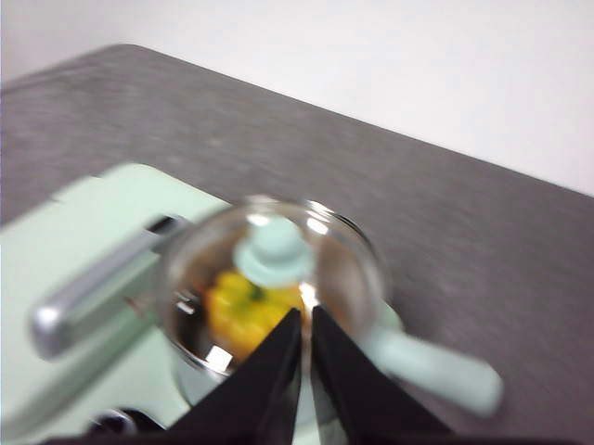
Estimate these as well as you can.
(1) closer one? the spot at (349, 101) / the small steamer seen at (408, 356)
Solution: the small steamer seen at (408, 356)
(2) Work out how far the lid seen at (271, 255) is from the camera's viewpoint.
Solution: 254 millimeters
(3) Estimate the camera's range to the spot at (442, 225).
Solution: 548 millimeters
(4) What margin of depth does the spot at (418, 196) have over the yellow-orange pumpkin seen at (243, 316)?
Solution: 281 millimeters
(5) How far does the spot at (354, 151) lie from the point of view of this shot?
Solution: 668 millimeters
